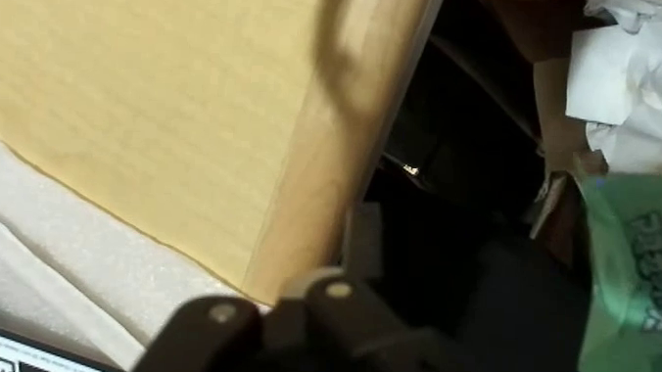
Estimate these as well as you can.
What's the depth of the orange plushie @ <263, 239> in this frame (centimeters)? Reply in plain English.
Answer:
I can't answer that: there isn't an orange plushie in the photo.
Distance from camera: which is greater, point <207, 183> or the crumpled paper @ <652, 69>? Reply in plain English.
Answer:
Looks like the crumpled paper @ <652, 69>.
I'd like to know which is nearer the camera: point <169, 367> or point <406, 100>. Reply in plain English.
Answer:
That's point <169, 367>.
